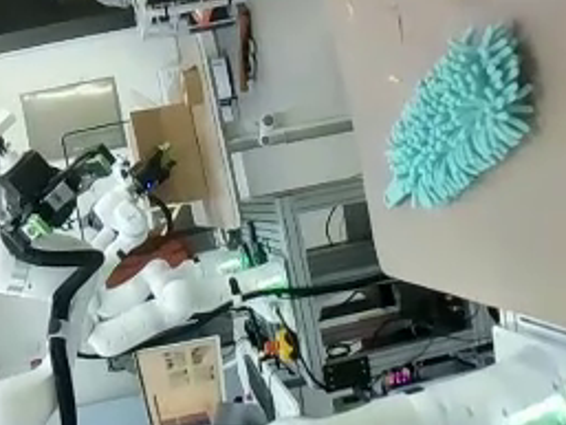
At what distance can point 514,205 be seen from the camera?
0.744m

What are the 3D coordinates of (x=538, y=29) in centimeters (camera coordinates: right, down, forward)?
(21.6, -15.4, 63.7)

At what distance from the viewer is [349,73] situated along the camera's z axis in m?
1.118

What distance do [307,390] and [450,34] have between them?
2.047 m

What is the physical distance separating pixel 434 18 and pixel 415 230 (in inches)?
11.42

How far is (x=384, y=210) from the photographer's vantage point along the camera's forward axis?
1.100 meters

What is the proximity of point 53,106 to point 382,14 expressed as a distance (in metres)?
5.047

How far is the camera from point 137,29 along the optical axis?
19.277ft

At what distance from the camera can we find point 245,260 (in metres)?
2.881

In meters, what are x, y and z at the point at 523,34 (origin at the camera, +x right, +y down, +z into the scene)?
(0.209, -0.154, 0.658)

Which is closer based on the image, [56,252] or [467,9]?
[467,9]

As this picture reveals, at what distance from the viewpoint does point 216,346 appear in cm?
334.3

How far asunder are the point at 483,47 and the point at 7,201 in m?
0.562

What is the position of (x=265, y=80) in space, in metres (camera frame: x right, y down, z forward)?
(-0.114, -0.934, 5.577)

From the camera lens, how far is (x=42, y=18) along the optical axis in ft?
18.665

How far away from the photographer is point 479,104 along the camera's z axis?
28.57 inches

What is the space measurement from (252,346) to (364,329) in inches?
19.51

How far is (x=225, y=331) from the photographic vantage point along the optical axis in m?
3.353

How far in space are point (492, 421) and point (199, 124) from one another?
1849 mm
